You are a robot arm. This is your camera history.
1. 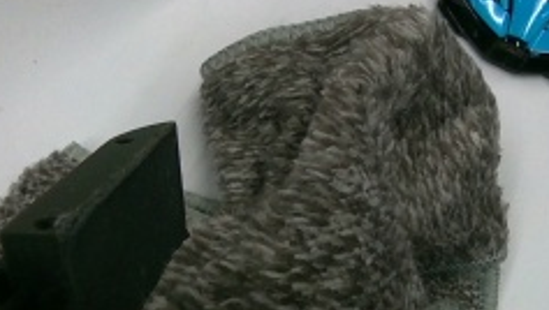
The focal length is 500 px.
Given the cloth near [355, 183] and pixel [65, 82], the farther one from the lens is pixel [65, 82].
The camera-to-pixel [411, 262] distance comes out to 108mm.
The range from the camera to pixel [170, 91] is 188mm.
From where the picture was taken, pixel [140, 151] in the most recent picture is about 85mm away.
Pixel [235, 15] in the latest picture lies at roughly 200mm from the camera.
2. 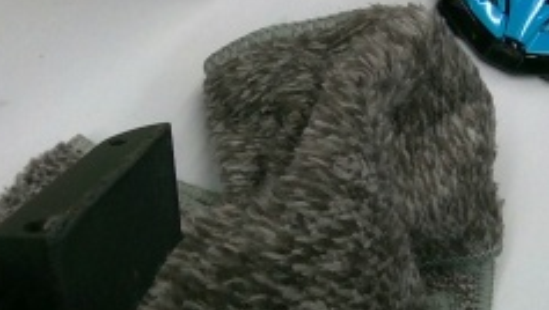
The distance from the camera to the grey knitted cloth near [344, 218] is 98mm.
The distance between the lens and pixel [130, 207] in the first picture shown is 80mm.
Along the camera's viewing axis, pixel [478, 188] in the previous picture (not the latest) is 141mm out.
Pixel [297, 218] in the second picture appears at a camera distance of 99mm.
